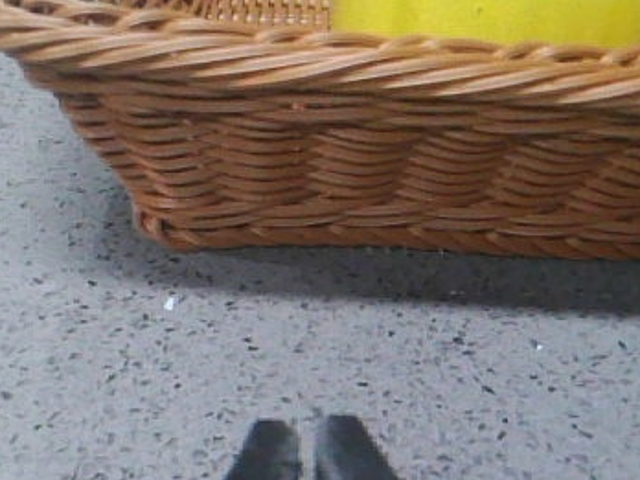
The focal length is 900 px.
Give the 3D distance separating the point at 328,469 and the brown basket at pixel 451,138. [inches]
The actual distance between the point at 328,469 and the brown basket at pixel 451,138 is close to 4.5 inches.
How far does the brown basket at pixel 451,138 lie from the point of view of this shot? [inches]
The distance between the lens and the brown basket at pixel 451,138 is 7.7 inches.
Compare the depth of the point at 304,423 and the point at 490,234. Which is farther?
Comparing how far the point at 304,423 and the point at 490,234 are from the camera, the farther is the point at 490,234.
